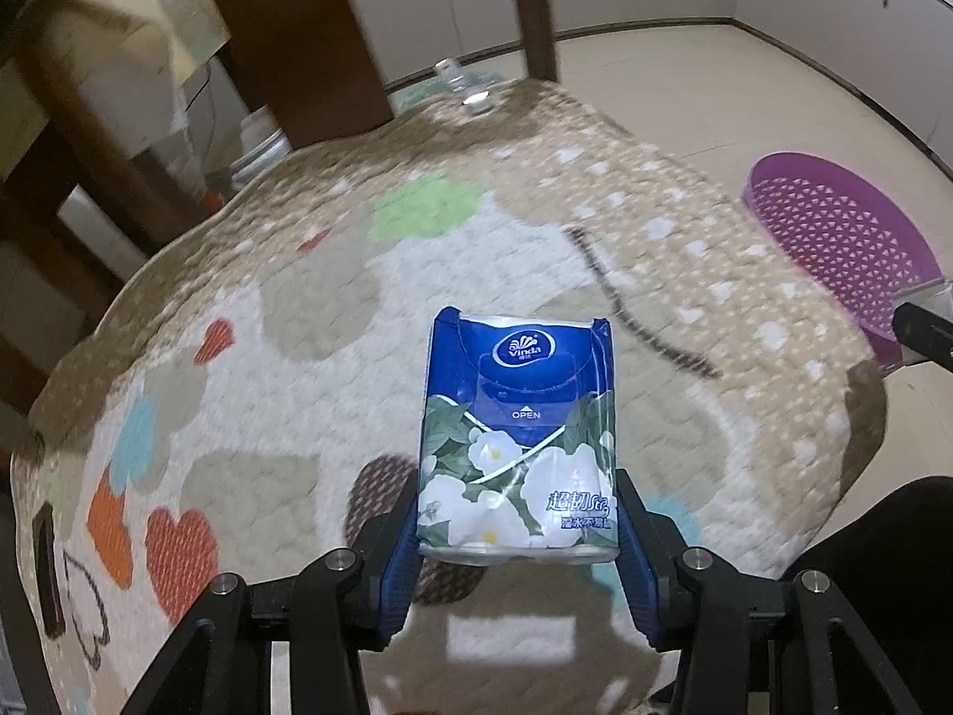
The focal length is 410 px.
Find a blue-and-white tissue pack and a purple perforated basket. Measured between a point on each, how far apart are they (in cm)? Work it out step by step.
Blue-and-white tissue pack: pixel (520, 397), depth ≈ 10.7 cm
Purple perforated basket: pixel (825, 216), depth ≈ 31.5 cm
Gap across the image ≈ 35.6 cm
Depth gap = 31.5 − 10.7 = 20.8 cm
Distance = √(gap across the image² + depth gap²) = √(35.6² + 20.8²) = 41.2 cm
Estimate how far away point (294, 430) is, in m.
0.205
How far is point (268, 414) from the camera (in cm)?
21.2
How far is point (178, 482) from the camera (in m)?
0.198
